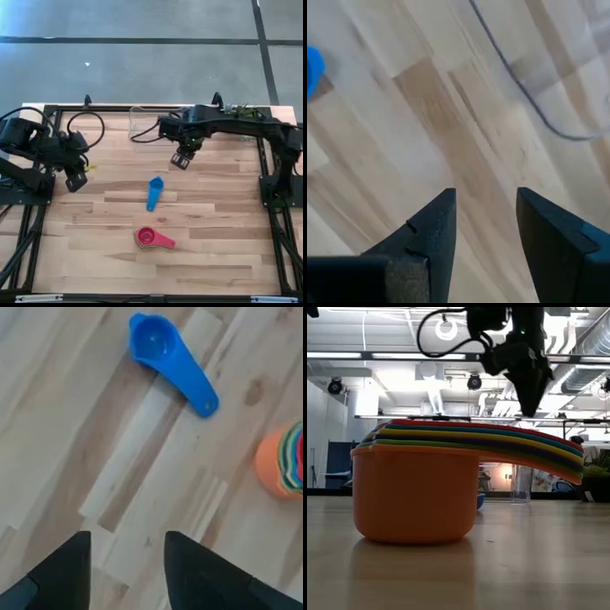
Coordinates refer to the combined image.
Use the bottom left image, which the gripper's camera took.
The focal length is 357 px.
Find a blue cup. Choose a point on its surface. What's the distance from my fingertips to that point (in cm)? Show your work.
Where the fingertips would meet: pixel (132, 548), depth ≈ 11.0 cm
Blue cup: pixel (170, 361), depth ≈ 38.2 cm
Ahead = object depth - fingertip depth = 38.2 - 11.0 = 27.2 cm
Right of the fingertips ≈ 6.6 cm
Down from the fingertips ≈ -15.4 cm
Total distance = sqrt(ahead^2 + right^2 + down^2) = sqrt(27.2^2 + 6.6^2 + (-15.4)^2) = 31.9 cm
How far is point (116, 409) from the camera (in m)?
0.39
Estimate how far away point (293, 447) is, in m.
0.34
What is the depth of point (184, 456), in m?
0.40
